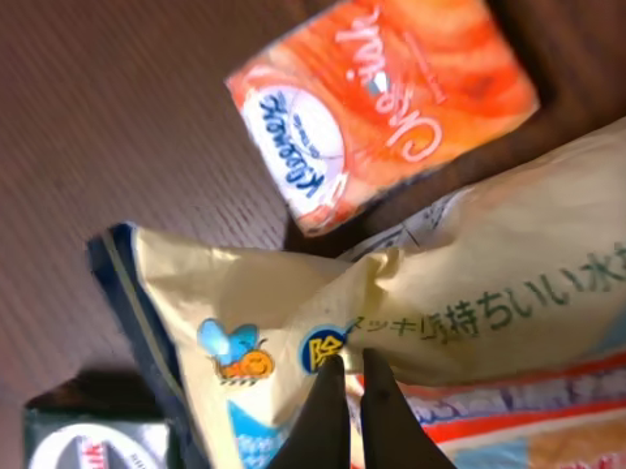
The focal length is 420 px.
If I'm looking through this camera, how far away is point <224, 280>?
Point <224, 280> sits 9.9 cm from the camera.

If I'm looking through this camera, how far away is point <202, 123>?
Point <202, 123> sits 15.1 cm from the camera.

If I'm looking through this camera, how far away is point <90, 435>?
Point <90, 435> sits 14.8 cm from the camera.

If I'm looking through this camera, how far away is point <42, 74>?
Point <42, 74> sits 16.5 cm from the camera.

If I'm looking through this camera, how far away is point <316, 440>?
Point <316, 440> sits 6.2 cm from the camera.

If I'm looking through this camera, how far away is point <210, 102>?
Point <210, 102> sits 15.0 cm from the camera.

